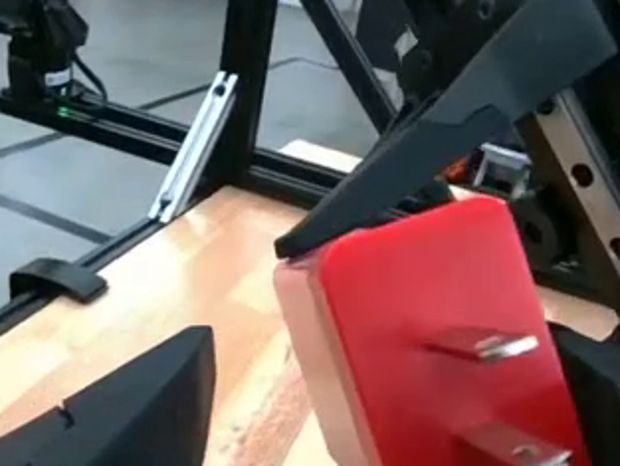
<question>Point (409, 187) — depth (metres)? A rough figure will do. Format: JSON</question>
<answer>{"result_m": 0.13}</answer>
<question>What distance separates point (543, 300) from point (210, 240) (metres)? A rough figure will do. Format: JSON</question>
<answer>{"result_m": 0.27}</answer>
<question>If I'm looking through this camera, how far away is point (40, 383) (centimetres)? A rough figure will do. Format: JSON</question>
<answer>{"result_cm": 34}</answer>
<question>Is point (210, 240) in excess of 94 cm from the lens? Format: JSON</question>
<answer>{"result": false}</answer>
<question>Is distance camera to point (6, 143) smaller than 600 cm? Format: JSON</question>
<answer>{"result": true}</answer>
